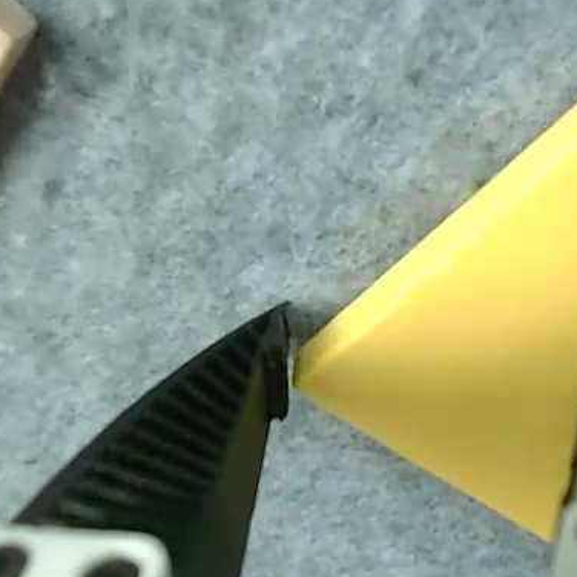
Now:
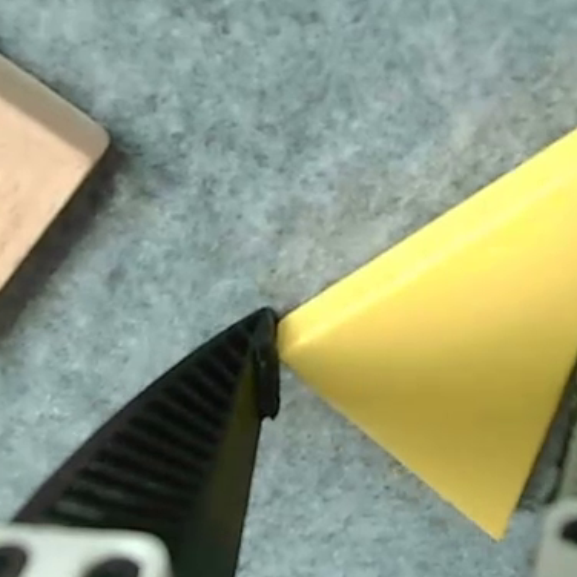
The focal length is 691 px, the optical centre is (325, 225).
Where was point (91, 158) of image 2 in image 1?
[12, 39]
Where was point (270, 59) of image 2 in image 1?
out of view
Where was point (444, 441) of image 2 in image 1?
[407, 370]
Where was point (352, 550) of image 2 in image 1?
[319, 505]
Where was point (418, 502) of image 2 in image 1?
[386, 449]
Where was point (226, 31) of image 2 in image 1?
out of view
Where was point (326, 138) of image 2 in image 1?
[270, 24]
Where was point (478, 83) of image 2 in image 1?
out of view
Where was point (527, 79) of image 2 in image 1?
out of view
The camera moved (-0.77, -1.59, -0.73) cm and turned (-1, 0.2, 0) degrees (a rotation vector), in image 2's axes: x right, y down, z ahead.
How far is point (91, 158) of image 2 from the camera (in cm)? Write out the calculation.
Match in image 1: (12, 39)
Lens distortion: small
Corrected for the turn = (12, 39) rotated by (1, -0.2, 0) degrees = (8, 26)
Parallax in y = 26 - 158 = -132 px
Pixels from centre = 26 - 225 = -199 px
Depth = (focal length * move down - pixels from centre * move ahead) / parallax = (691 * (-1.59) - (-199) * (-0.73)) / (-132) = (-1098.69 - 145.27) / (-132) = -1243.96 / (-132) = 9.4 cm
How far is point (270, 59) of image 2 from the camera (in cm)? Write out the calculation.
Match in image 1: out of view, so can't triangulate
Estimated depth ~ 9.2 cm
